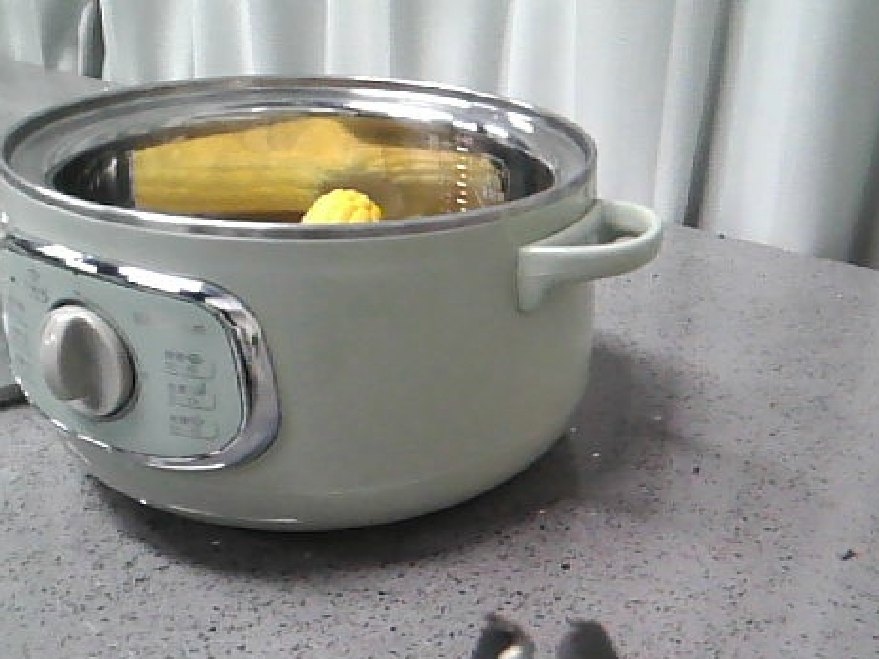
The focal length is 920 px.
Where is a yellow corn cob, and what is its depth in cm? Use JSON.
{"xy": [268, 169], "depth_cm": 45.9}
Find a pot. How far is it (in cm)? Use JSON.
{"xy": [243, 364], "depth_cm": 30.8}
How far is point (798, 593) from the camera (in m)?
0.363
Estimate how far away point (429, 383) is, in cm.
33.2
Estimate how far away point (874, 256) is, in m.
0.673
